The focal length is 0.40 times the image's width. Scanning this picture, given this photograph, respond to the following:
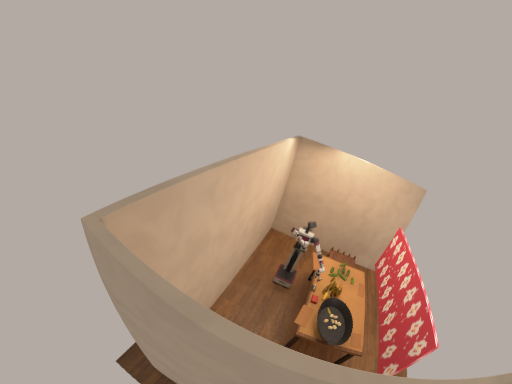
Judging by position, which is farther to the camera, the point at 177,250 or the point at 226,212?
the point at 226,212

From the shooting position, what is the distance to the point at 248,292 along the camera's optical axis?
3.479m

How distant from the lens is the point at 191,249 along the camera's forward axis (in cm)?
166.0

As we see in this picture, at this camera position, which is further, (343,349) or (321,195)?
(321,195)

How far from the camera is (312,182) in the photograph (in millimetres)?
4700

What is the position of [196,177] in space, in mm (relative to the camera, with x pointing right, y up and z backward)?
(-406, 99, -1343)

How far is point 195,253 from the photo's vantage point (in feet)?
5.781

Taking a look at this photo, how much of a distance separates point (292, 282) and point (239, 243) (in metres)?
1.473

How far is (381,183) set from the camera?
4014 millimetres

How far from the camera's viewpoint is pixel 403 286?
232.2 cm

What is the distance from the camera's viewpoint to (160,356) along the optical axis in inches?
40.70

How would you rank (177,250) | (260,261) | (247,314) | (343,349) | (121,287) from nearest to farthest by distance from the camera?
(121,287) < (177,250) < (343,349) < (247,314) < (260,261)

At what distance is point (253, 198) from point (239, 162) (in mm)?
993

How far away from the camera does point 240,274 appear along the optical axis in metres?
3.839

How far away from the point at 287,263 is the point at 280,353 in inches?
139.69

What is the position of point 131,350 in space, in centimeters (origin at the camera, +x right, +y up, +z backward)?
(-176.3, -224.5, -185.9)

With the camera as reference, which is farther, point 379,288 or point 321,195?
point 321,195

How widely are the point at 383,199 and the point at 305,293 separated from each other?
276.2 cm

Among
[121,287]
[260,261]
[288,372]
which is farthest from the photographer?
[260,261]

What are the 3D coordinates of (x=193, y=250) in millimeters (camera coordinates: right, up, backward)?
(-558, -522, -1703)

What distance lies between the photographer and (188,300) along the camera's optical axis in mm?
539

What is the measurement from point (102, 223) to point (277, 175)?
3187mm

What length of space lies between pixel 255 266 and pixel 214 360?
3.707m
